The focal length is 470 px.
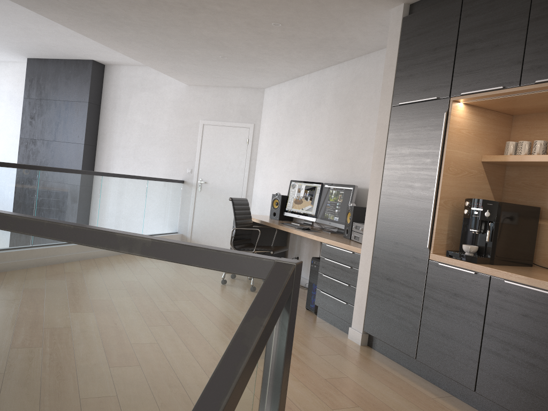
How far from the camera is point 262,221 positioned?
5.71 m

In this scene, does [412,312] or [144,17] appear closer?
[412,312]

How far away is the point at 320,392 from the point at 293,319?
1.90 metres

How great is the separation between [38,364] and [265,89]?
21.6ft

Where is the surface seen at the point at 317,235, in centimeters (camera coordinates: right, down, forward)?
(42, 29, 460)

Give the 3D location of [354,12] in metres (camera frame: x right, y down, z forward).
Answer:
(0.68, -1.62, 3.98)

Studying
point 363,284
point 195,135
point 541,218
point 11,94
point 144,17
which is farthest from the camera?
point 11,94

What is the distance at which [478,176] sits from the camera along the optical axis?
10.8ft

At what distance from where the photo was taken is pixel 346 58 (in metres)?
5.32

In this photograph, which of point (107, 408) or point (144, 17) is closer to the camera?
point (107, 408)

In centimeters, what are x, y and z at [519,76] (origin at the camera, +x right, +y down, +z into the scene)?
(140, -73, 269)

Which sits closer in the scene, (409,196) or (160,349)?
(160,349)

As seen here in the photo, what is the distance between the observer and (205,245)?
47.1 inches

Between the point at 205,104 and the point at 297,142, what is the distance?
2.25 metres

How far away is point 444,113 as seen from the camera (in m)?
3.17

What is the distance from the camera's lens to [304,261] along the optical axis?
590 centimetres

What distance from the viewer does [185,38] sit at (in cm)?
529

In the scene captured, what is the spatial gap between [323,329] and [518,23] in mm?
2701

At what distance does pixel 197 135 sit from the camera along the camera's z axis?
793cm

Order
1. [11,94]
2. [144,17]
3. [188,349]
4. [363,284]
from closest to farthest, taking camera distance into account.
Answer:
[188,349] → [363,284] → [144,17] → [11,94]

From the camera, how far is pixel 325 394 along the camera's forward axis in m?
2.78

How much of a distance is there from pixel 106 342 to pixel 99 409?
0.19 metres

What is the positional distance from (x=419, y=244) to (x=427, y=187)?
1.33 feet
